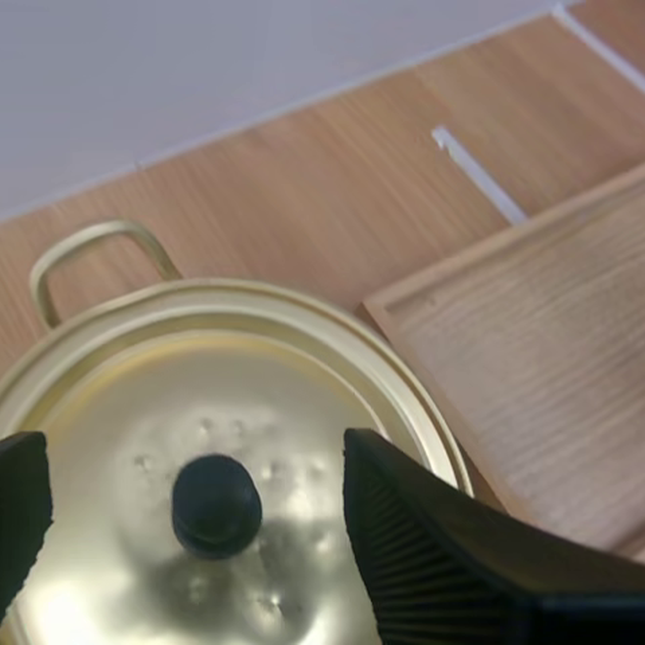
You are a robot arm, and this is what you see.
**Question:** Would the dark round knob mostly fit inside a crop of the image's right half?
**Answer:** no

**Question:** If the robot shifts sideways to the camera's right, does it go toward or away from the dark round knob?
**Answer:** away from

